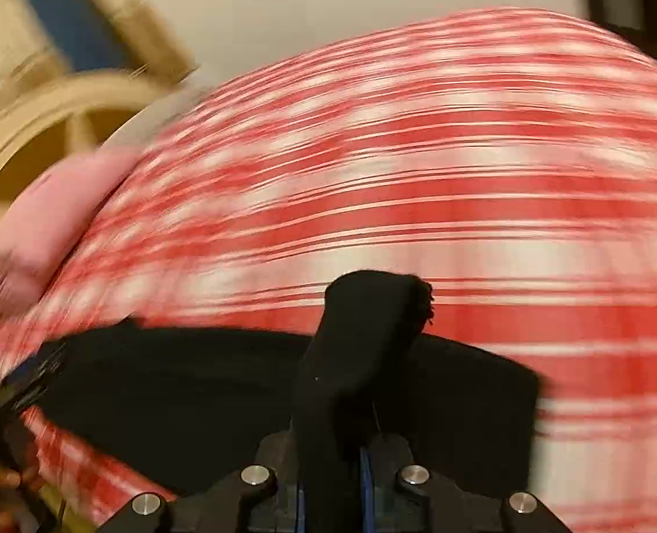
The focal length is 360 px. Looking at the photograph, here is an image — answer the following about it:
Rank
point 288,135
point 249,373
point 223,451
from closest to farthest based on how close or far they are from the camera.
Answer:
point 223,451 → point 249,373 → point 288,135

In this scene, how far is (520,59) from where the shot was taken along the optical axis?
0.577 meters

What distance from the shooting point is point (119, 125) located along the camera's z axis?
4.501 feet

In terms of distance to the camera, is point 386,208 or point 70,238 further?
point 70,238

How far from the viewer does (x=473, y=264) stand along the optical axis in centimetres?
28.0

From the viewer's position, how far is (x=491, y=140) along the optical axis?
398 millimetres

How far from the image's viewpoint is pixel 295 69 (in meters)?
1.095

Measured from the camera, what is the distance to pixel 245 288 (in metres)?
0.378

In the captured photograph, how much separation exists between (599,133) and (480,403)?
15.71 inches

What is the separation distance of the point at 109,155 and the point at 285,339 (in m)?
0.978

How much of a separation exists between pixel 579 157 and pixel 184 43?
2.039 meters

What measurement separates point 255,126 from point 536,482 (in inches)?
31.63

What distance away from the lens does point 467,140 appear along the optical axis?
0.412 metres

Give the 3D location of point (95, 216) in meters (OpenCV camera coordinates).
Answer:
(-0.660, -0.166, 0.856)

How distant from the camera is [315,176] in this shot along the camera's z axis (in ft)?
1.609

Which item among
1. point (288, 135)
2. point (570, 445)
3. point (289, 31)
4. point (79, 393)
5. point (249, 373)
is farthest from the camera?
point (289, 31)

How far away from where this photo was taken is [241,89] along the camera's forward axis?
118.1 centimetres

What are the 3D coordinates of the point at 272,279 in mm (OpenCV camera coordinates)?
(-59, 13, 369)

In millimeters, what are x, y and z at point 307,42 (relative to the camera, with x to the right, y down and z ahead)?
(-108, -1219, 1644)

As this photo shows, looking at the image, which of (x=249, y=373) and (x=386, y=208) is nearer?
(x=249, y=373)

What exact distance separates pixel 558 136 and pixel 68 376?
728 millimetres

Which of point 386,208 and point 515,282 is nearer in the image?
point 515,282

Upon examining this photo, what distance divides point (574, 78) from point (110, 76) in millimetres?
1791
